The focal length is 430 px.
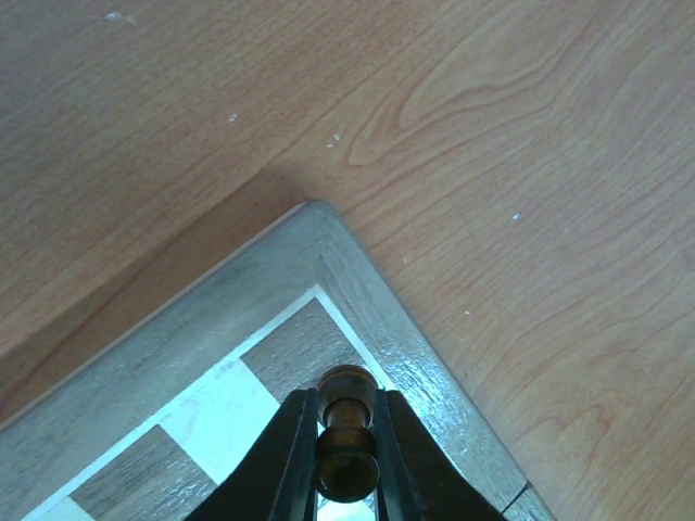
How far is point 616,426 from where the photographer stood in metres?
0.22

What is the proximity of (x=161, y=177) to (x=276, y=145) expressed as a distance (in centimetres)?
4.2

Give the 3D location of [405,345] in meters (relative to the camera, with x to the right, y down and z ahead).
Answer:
(0.022, 0.029, 0.150)

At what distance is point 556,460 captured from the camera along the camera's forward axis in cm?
20.7

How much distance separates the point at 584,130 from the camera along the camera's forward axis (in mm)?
198

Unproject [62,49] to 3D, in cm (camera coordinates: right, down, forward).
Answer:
(-8.9, -6.8, 13.3)

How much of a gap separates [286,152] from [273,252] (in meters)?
0.04

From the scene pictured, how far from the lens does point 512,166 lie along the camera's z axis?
187 mm

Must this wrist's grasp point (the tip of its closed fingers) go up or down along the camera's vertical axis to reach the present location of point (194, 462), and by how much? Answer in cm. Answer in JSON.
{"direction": "down", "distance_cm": 2.8}

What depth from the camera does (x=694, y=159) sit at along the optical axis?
221mm

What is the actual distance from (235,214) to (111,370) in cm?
6.4

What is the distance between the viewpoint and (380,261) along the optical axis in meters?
0.17

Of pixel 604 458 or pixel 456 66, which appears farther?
pixel 604 458

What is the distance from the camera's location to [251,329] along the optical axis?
0.13 m

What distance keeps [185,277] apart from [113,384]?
42mm

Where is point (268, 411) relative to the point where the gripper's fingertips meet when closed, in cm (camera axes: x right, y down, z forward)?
(-2.5, 1.4, 4.1)

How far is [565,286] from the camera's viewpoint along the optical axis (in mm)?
201

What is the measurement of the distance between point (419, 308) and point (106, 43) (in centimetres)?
14.8

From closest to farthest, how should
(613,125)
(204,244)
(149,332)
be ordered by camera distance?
(149,332), (204,244), (613,125)

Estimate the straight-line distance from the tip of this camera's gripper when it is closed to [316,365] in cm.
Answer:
4.6

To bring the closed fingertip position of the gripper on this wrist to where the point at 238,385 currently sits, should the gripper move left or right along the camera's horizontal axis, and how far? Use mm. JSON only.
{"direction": "left", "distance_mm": 34}

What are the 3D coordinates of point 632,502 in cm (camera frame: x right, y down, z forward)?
(15.5, 12.8, 22.5)

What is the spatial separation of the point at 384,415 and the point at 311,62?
13.1cm

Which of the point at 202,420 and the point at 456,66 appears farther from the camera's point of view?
the point at 456,66

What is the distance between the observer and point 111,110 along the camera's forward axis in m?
0.14

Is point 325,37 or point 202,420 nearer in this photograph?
point 202,420

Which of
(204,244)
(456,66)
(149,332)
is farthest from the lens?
(456,66)
